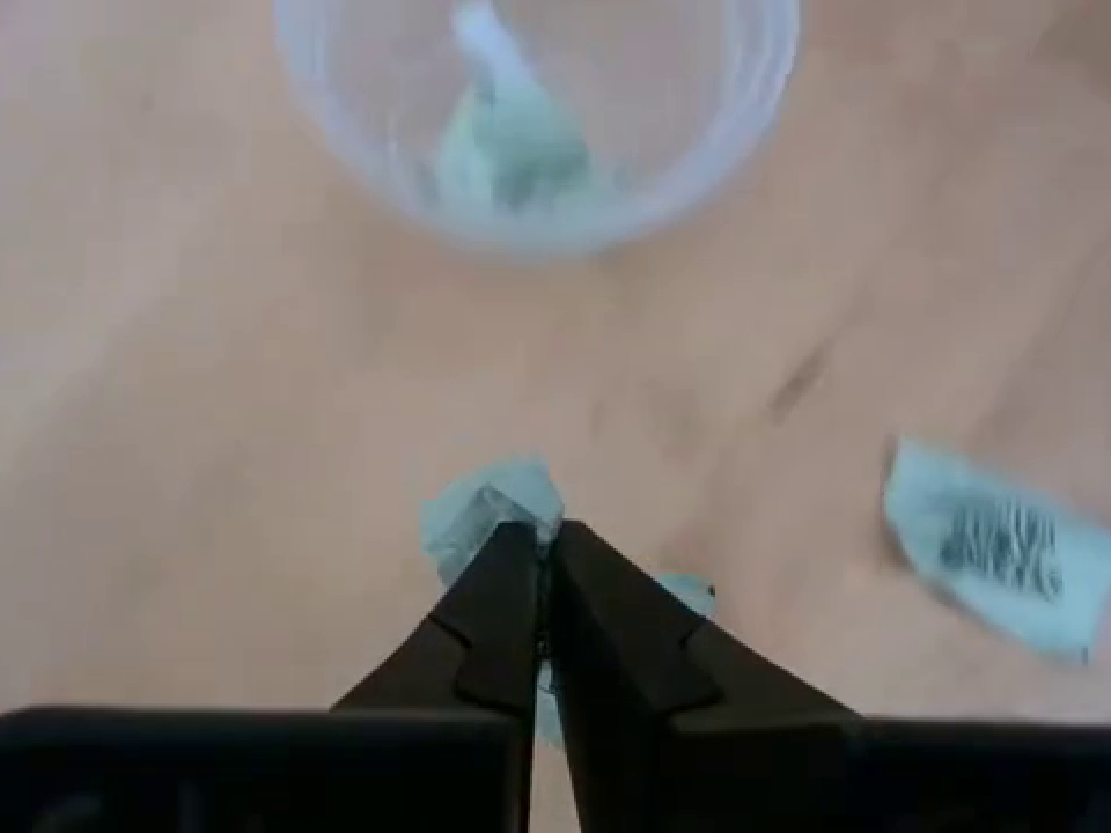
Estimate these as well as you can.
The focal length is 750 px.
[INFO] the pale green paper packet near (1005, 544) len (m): 0.066
